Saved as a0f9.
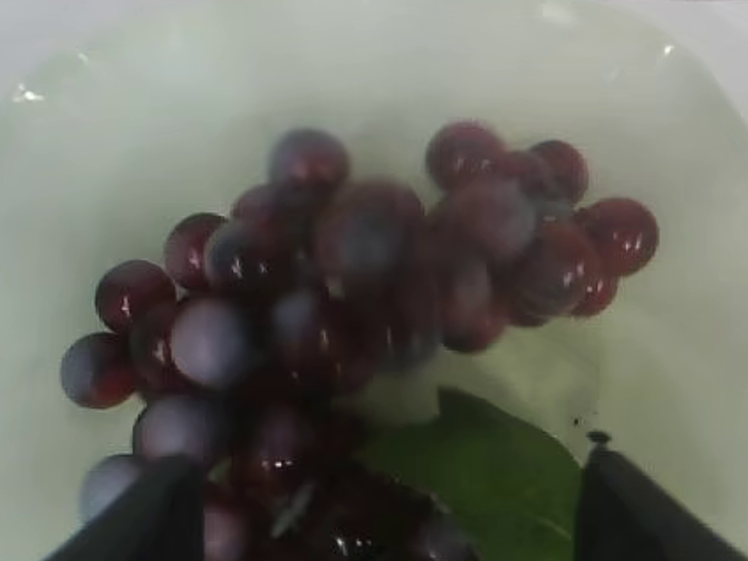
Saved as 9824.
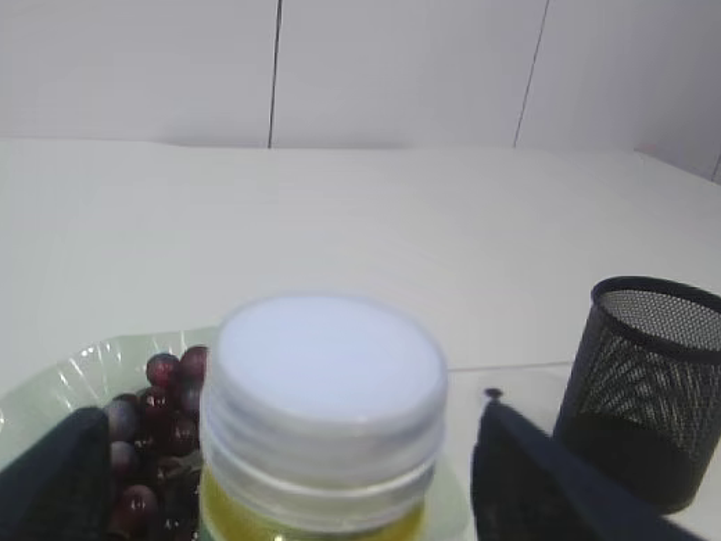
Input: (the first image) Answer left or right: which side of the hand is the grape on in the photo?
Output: left
